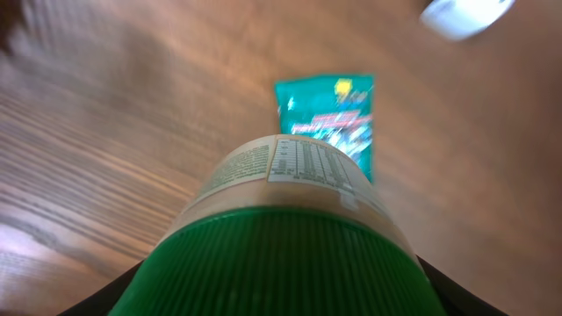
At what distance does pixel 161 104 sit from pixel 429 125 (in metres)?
0.390

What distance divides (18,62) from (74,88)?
0.052m

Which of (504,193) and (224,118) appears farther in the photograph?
(504,193)

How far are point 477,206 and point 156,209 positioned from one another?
51.8 cm

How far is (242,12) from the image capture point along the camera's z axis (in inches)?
13.49

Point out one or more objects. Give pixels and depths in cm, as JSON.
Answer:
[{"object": "jar", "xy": [290, 175], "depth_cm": 7.9}]

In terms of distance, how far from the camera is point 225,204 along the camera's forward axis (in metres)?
0.070

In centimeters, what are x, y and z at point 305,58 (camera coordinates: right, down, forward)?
(3.1, -13.1, 37.2)

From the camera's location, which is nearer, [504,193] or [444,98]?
[444,98]

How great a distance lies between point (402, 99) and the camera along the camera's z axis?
1.393 feet

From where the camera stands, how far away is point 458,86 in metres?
0.454

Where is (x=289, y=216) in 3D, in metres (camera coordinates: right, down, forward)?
(0.002, 0.013, 0.064)

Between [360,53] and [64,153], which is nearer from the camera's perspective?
[64,153]

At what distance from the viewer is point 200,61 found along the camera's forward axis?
1.098 feet

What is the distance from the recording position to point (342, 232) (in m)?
0.063

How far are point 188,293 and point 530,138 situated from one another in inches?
26.32

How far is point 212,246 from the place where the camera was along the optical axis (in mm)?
59

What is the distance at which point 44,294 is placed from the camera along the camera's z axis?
1.032 feet
